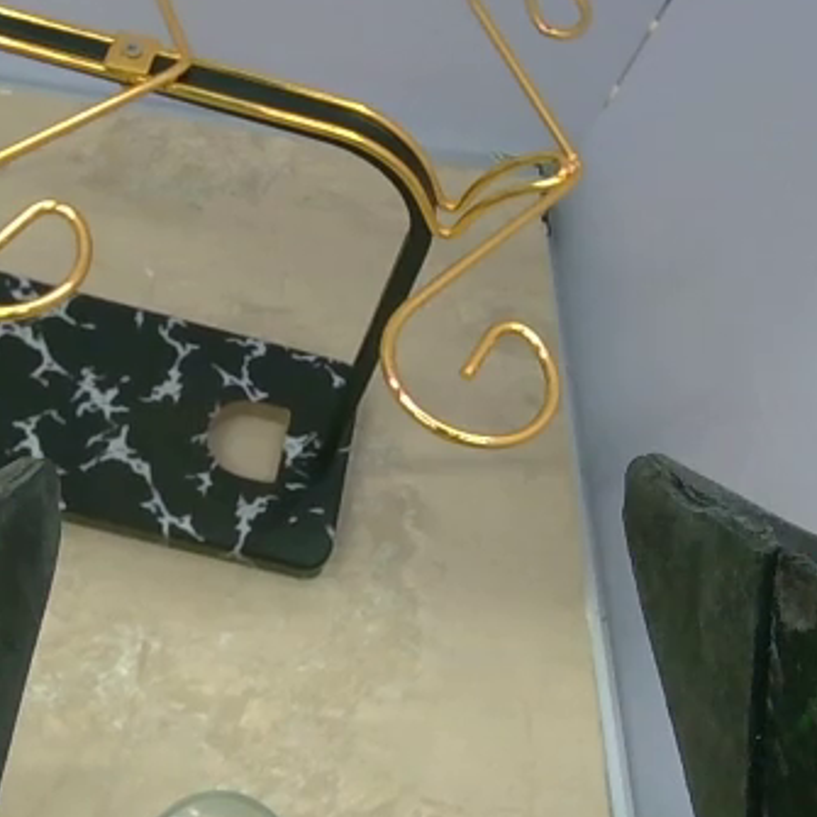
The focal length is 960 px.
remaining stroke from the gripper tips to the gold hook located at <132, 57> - 21 cm
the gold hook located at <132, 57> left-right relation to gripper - left
